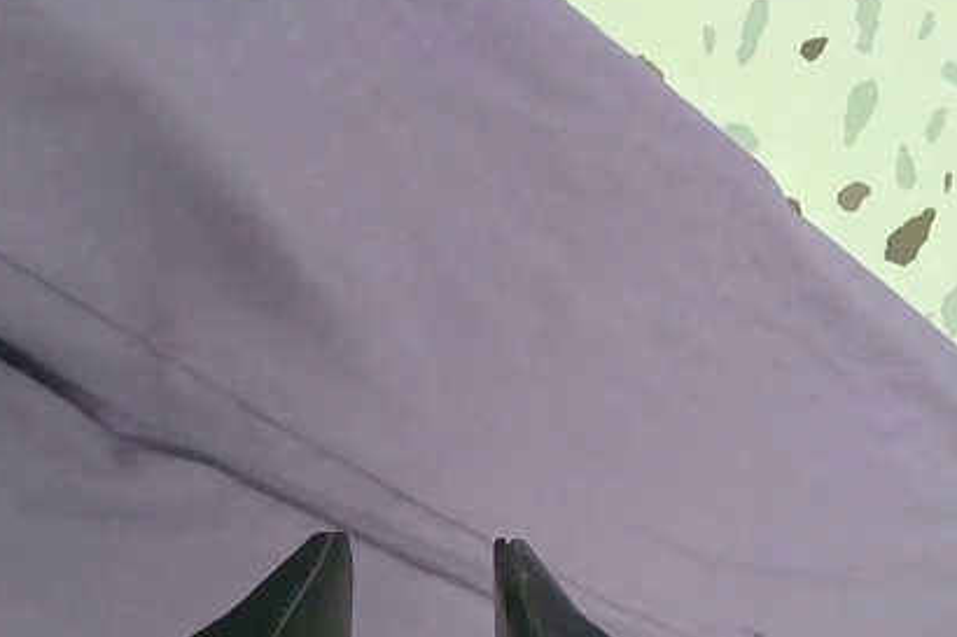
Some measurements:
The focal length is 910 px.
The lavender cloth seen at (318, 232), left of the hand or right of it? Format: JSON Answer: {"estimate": "left"}
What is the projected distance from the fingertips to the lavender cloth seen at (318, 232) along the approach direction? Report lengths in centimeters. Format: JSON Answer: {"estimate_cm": 9}
